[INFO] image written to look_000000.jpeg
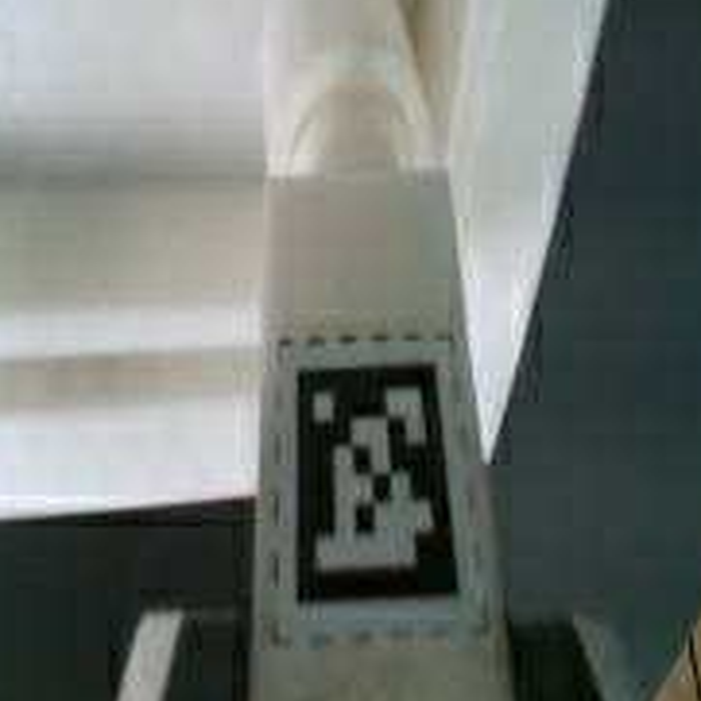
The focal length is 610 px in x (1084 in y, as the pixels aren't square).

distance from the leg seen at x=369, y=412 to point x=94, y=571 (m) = 0.160
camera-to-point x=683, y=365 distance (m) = 0.209
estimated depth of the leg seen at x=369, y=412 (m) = 0.078
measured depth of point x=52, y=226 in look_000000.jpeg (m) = 0.137
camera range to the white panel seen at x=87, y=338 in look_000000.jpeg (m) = 0.129
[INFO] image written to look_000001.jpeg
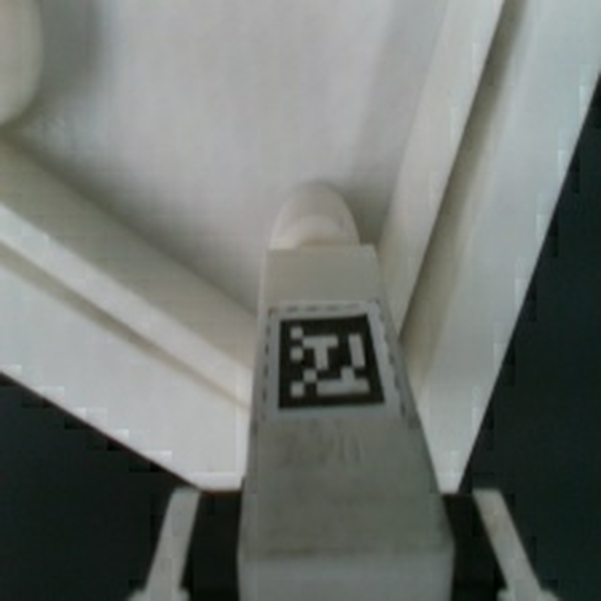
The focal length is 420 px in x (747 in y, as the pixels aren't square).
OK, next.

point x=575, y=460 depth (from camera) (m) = 0.173
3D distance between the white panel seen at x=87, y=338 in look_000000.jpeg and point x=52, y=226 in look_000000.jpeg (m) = 0.020
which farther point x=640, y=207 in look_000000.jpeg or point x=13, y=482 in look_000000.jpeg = point x=640, y=207 in look_000000.jpeg
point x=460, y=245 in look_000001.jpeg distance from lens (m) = 0.126
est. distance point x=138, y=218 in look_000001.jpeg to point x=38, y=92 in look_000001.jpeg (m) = 0.038
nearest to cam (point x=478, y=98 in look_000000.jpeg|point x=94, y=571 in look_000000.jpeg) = point x=478, y=98 in look_000000.jpeg
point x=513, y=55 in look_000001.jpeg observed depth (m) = 0.115
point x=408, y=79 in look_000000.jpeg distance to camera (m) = 0.120
